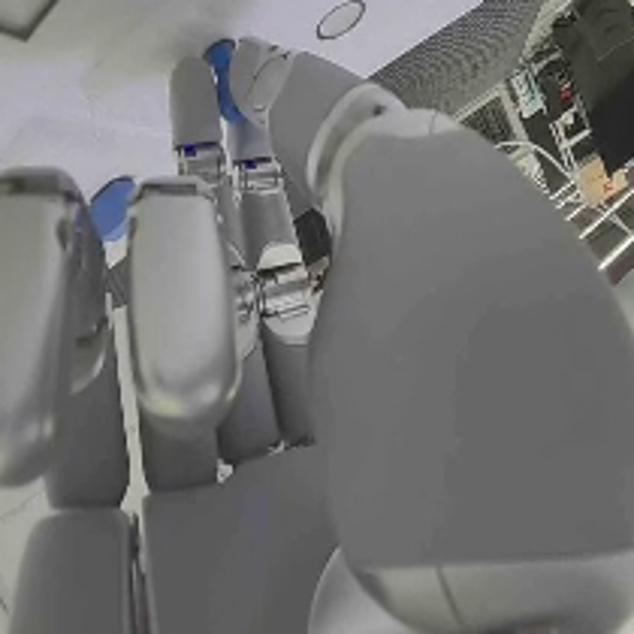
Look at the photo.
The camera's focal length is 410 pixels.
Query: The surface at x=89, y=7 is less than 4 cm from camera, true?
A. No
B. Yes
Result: A
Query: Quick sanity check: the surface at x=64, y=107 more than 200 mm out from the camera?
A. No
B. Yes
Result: A
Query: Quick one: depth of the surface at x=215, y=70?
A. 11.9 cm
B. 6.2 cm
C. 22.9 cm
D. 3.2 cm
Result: A
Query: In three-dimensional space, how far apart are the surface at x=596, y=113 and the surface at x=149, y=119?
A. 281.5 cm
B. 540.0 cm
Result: A
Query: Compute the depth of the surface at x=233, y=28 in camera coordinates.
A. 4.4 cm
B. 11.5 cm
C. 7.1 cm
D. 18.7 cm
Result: B
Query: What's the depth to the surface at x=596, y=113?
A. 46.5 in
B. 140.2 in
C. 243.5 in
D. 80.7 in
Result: D
